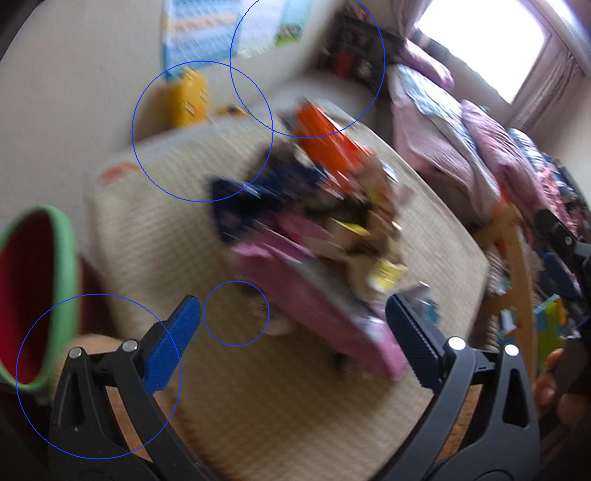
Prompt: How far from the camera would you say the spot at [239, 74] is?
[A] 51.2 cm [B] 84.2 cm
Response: B

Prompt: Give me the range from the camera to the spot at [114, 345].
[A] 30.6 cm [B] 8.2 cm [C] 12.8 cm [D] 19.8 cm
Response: C

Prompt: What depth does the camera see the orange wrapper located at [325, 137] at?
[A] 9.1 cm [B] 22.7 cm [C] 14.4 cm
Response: B

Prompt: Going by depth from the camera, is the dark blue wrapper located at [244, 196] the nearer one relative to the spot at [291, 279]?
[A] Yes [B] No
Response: B

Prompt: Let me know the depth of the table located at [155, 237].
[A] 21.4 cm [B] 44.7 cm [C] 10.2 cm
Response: A

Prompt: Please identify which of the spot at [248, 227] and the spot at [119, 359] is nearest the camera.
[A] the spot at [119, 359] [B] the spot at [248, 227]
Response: A

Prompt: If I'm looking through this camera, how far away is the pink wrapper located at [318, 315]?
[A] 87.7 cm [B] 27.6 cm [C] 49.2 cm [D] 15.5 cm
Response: D

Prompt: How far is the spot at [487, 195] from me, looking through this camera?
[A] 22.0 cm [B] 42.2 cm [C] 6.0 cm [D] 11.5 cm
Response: B

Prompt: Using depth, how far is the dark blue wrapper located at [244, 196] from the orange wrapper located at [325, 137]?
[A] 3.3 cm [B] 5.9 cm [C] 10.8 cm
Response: C

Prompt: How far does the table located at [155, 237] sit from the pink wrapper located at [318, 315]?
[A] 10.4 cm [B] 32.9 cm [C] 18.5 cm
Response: C

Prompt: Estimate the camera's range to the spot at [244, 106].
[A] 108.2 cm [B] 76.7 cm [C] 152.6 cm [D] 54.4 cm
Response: A

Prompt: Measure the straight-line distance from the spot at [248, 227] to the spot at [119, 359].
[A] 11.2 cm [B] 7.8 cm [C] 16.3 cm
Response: C

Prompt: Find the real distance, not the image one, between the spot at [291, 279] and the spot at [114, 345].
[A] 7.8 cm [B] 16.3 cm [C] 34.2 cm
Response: B

